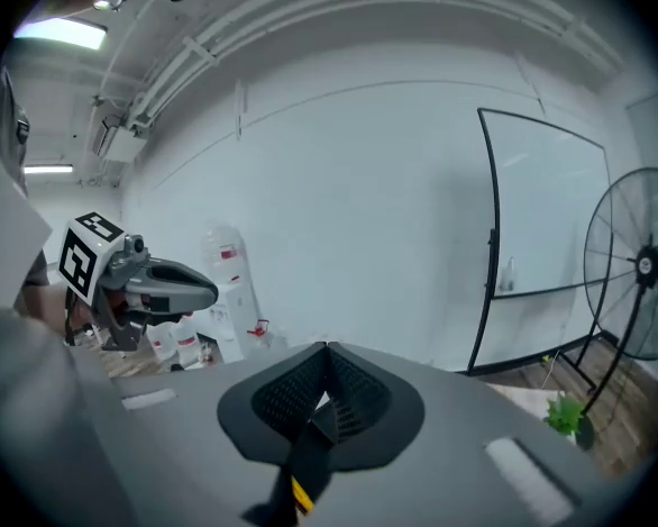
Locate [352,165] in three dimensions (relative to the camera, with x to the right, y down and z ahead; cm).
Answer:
(12.9, -55.5, 87.3)

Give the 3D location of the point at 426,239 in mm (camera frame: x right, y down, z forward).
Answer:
(543, -131, 861)

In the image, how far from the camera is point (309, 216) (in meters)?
1.008

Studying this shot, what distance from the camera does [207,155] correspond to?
44.15 inches

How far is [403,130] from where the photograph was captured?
74.5 centimetres

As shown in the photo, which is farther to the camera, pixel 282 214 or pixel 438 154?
pixel 282 214

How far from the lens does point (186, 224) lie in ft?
4.447

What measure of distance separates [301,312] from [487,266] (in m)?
1.246

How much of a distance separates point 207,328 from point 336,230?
1709 millimetres

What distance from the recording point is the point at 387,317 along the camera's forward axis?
3.366 ft

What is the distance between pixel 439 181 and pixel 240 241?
1331mm

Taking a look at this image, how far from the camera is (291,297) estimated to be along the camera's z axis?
117.4 cm

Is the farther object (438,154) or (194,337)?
(194,337)

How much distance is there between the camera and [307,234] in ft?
3.409

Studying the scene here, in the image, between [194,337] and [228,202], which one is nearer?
[228,202]

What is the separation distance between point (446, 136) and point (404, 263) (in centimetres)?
77.1

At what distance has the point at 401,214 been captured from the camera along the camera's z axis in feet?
2.848

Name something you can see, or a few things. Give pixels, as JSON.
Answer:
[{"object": "black-framed whiteboard", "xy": [546, 214]}]
